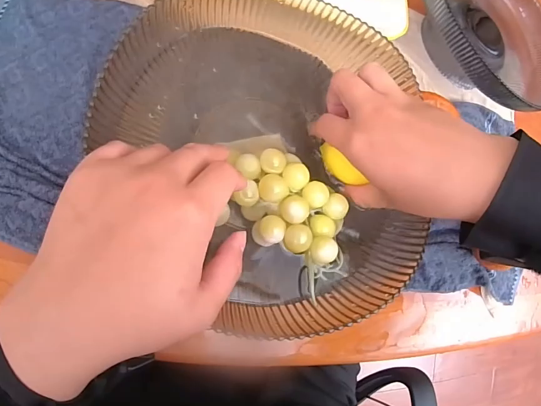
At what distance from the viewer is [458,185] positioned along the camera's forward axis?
21.3cm

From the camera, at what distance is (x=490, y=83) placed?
337mm

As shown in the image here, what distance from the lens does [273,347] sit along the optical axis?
1.034ft

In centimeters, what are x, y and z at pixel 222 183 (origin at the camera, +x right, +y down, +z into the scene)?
(-2.7, -1.1, 21.4)

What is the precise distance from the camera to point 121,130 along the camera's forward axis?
0.846 feet

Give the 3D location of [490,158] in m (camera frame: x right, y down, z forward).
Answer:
(0.132, -0.025, 0.205)

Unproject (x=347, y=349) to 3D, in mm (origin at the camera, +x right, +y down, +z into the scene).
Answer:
(70, 139, 340)

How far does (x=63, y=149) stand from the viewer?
0.277m

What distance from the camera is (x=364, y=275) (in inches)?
11.48

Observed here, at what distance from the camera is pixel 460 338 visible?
0.388 m

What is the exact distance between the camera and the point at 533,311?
0.437 meters

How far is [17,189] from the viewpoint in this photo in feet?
0.815
